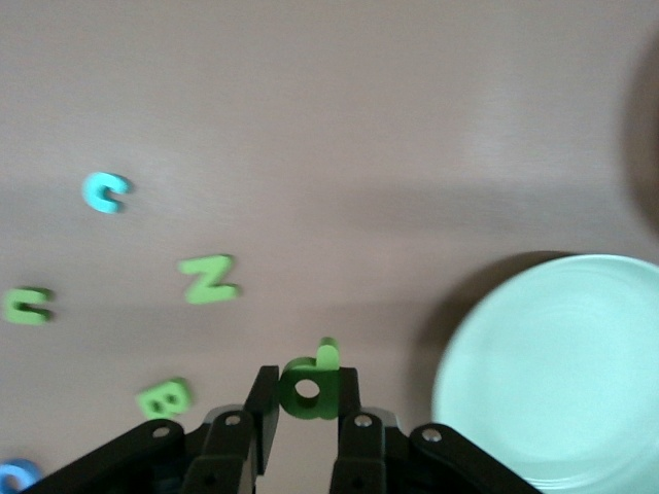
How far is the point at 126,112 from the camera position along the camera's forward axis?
9.82 inches

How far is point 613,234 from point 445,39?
175mm

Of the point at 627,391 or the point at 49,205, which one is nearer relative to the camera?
the point at 49,205

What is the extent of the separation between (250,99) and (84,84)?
103 mm

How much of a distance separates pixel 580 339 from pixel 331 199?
20.2 cm

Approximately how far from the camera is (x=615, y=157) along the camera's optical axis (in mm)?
266

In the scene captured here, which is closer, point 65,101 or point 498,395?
point 65,101

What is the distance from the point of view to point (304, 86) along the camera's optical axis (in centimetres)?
25.1

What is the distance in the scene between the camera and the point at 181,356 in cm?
27.5

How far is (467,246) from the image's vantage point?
27.1cm

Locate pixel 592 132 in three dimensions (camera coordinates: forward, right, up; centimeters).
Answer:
(26.3, 17.3, 7.9)

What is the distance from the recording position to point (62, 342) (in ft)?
0.885

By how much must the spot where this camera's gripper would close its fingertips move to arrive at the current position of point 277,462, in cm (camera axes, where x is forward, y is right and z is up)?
(12.5, -3.0, -9.2)

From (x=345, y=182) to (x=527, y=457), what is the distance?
24.0cm

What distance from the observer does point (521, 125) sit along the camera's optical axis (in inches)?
10.25

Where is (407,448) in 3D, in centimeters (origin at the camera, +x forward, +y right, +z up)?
(11.2, 2.1, -5.6)

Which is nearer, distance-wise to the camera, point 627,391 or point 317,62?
point 317,62

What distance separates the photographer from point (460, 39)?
0.823ft

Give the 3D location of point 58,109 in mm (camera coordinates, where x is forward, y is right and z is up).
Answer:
(248, -172, 89)

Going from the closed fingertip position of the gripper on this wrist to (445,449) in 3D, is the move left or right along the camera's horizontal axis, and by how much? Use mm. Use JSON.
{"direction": "right", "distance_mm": 40}

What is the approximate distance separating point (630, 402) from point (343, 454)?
0.293m

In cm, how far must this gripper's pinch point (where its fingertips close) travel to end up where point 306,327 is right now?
11.2

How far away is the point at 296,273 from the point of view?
0.269 metres

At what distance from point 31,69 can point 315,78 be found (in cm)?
17.4

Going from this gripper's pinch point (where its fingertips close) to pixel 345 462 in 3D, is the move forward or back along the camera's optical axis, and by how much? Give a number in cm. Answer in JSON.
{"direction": "back", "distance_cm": 7.2}
